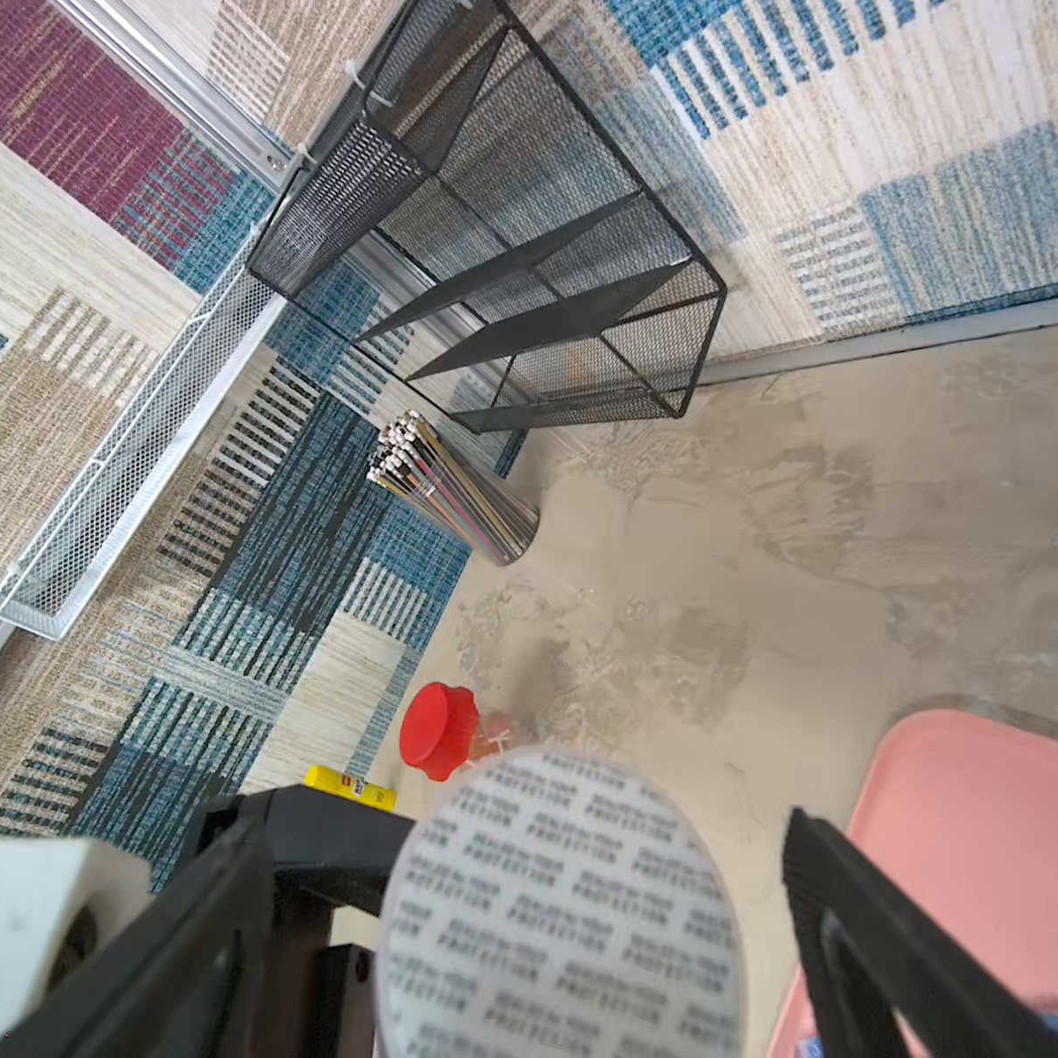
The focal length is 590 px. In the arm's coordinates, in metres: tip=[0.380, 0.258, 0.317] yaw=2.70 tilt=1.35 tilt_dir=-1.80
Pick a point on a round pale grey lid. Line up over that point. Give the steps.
Round pale grey lid: at (561, 942)
Going straight down, the gripper lands at: (534, 862)
Error right in the image ≈ 0.010 m
Error up in the image ≈ -0.013 m
Image right, in the arm's axes = (cos(yaw), sin(yaw)) = (cos(2.70), sin(2.70)) = (-0.904, 0.427)
Image up, in the arm's axes = (-sin(yaw), cos(yaw)) = (-0.427, -0.904)
Move = error right × image right + error up × image up = 0.010 × (-0.904, 0.427) + (-0.013) × (-0.427, -0.904) = (-0.003, 0.016) m
Target = tip + move = (0.380, 0.258) + (-0.003, 0.016) = (0.377, 0.274) m
Distance to move = √((-0.003)² + 0.016²) = 0.016 m
Lined up before moving (within 0.02 m)? 0.016 < 0.02, so yes
